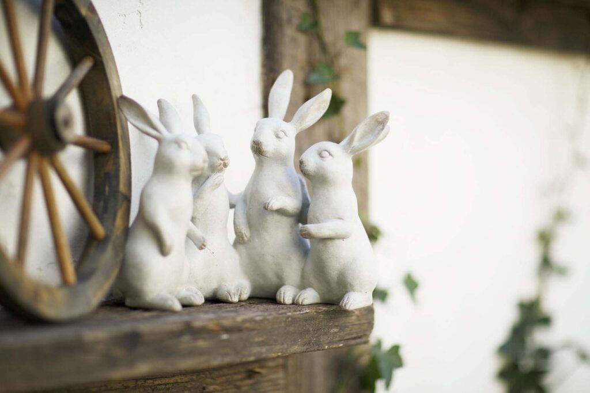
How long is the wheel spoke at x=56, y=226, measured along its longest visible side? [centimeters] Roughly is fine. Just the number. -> 10
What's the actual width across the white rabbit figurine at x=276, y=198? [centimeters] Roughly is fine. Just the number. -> 7
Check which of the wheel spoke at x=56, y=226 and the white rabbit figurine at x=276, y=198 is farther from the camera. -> white rabbit figurine
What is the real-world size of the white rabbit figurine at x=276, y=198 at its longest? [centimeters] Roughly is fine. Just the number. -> 21
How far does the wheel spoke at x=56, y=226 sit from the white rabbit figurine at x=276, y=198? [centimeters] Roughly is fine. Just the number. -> 21
